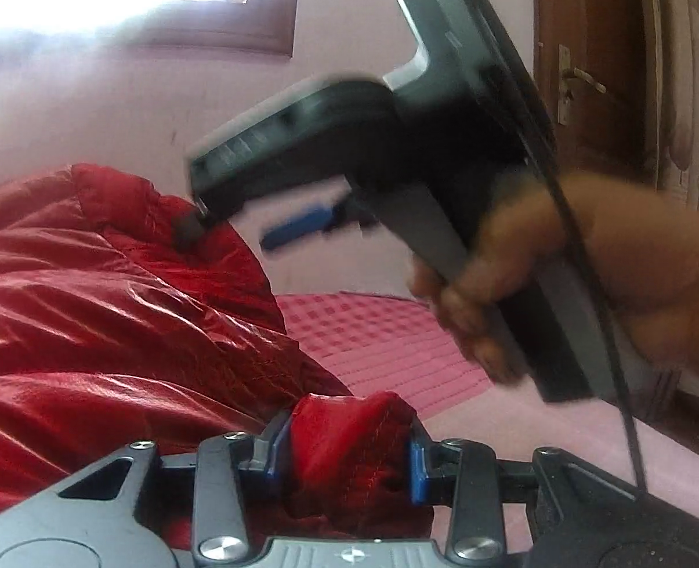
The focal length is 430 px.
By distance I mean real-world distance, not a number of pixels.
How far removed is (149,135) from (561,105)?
79.8cm

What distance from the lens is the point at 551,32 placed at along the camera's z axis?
755mm

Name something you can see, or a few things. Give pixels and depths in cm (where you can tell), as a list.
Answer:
- shiny red padded jacket [67, 328]
- brown wooden door [589, 49]: 82.1 cm

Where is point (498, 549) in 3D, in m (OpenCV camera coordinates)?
(0.024, 0.042, 0.057)

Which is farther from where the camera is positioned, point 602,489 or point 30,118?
point 30,118

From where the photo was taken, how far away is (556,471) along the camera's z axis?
0.080 meters

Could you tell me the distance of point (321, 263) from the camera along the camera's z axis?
0.669m

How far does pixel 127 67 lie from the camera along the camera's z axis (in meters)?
0.462

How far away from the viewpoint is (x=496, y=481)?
0.261 feet

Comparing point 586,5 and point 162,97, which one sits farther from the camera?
point 586,5

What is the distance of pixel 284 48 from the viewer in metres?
0.555

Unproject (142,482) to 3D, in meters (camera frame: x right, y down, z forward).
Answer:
(-0.041, 0.038, 0.073)

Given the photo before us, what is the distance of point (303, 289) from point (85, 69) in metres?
0.453

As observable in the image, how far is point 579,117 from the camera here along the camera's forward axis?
0.845 meters

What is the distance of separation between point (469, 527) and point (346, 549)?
0.022 m

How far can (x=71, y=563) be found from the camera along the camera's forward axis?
46mm

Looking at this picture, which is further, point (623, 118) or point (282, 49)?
point (623, 118)

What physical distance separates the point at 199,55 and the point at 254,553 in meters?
0.595
